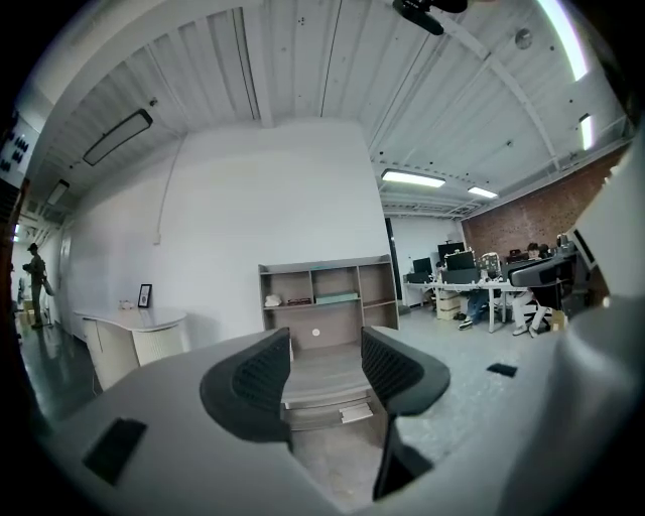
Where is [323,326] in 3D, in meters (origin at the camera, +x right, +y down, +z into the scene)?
(-0.014, 0.485, 0.994)

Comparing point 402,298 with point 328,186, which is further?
point 402,298

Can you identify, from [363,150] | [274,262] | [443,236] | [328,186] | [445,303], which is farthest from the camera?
[443,236]

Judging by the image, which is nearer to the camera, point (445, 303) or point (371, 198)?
point (371, 198)

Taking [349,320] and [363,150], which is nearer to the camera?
[349,320]

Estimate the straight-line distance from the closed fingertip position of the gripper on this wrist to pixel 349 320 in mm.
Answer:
1015

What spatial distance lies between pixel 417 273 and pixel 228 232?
12.062ft

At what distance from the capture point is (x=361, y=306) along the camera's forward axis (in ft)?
3.031

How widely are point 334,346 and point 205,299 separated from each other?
97.3 cm

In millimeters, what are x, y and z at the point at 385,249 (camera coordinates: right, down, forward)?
(473, -52, 1143)

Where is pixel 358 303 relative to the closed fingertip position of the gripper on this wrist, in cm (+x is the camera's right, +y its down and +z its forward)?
(21.3, 26.6, 86.5)

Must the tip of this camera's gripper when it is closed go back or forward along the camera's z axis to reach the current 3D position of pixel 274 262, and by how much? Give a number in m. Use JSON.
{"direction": "forward", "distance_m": 0.900}

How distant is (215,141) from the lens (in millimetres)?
1083

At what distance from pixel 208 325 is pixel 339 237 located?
3.791ft

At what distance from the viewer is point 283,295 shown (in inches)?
38.89

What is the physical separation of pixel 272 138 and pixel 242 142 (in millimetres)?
289

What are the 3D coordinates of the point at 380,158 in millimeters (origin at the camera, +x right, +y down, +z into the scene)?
(847, -1492, 2020)

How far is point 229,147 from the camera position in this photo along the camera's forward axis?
1093mm

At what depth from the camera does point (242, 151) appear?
1.103m

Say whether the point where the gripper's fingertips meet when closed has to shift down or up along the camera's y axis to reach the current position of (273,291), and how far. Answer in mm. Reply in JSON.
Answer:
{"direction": "down", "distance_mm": 189}

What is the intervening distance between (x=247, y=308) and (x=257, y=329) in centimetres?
15.4

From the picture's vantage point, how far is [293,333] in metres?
0.960

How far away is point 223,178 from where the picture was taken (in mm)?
1044

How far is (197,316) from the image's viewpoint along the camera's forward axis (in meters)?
0.870

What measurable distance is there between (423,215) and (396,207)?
3.545 feet

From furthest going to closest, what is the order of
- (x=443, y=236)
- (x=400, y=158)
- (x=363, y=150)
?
(x=443, y=236) > (x=400, y=158) > (x=363, y=150)

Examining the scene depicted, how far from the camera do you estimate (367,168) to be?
4.074 ft
